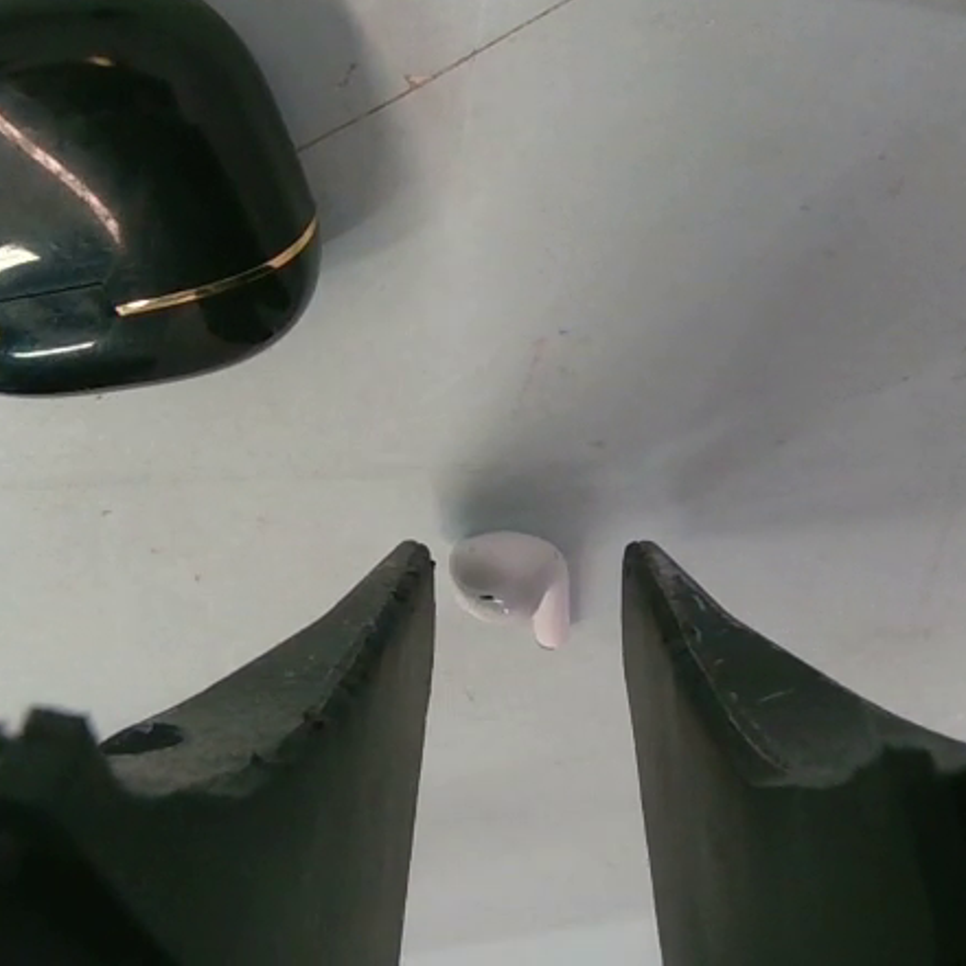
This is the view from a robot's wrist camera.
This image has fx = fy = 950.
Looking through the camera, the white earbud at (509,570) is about 15 centimetres away.
